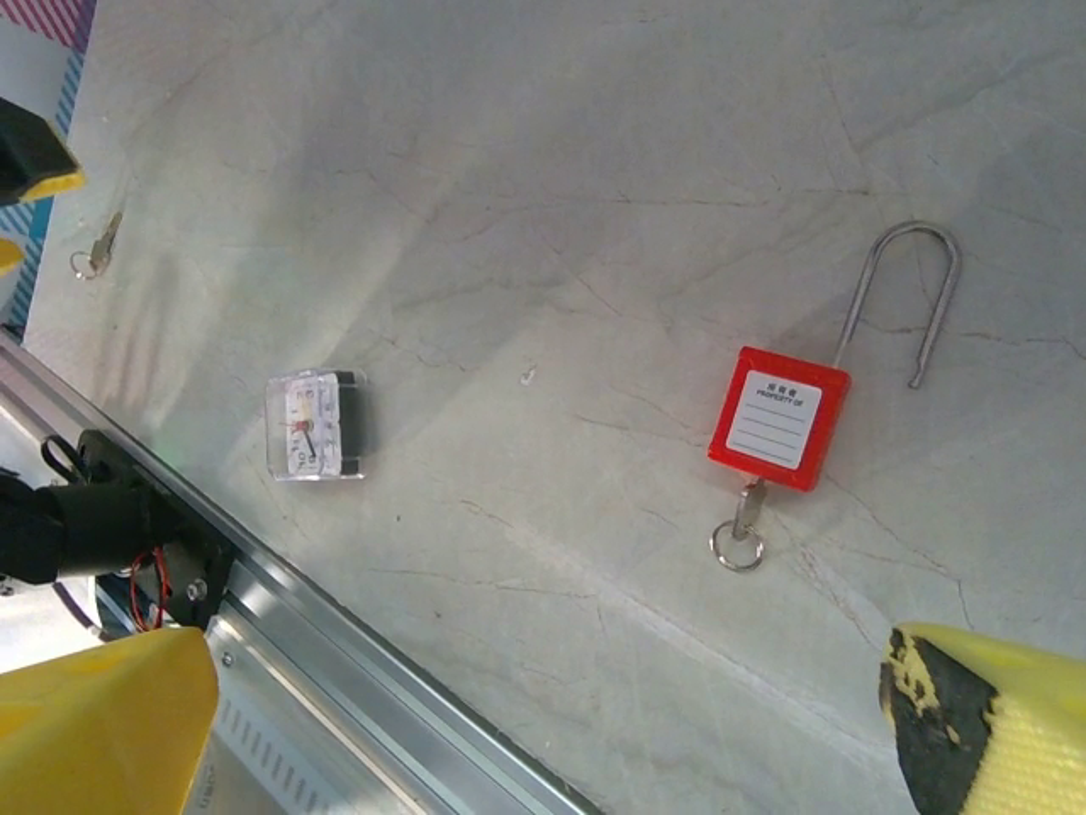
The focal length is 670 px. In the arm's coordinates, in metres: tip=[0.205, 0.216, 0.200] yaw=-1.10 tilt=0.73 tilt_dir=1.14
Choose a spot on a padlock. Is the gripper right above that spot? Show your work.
Padlock: at (786, 399)
Spot straight below the gripper: (782, 534)
Offset right in the image ≈ 0.007 m
Offset up in the image ≈ 0.050 m
Image right, in the arm's axes = (cos(yaw), sin(yaw)) = (cos(-1.10), sin(-1.10)) = (0.454, -0.891)
Image up, in the arm's axes = (-sin(yaw), cos(yaw)) = (0.891, 0.454)
Move = offset right · image right + offset up · image up = 0.007 · (0.454, -0.891) + 0.050 · (0.891, 0.454) = (0.048, 0.016) m
Target = tip + move = (0.205, 0.216) + (0.048, 0.016) = (0.253, 0.232) m
Distance to move = √(0.048² + 0.016²) = 0.051 m
Lined up (within 0.02 m)? 0.051 ≥ 0.02, so no
